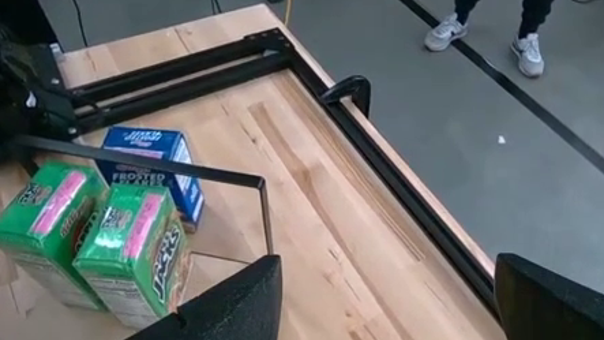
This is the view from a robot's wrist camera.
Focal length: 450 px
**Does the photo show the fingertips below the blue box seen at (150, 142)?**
Yes

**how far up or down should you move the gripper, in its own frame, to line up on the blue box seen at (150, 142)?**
Down by 0.044 m

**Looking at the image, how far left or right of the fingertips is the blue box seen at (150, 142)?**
Left by 0.202 m

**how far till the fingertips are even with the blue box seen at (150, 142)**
About 0.314 m

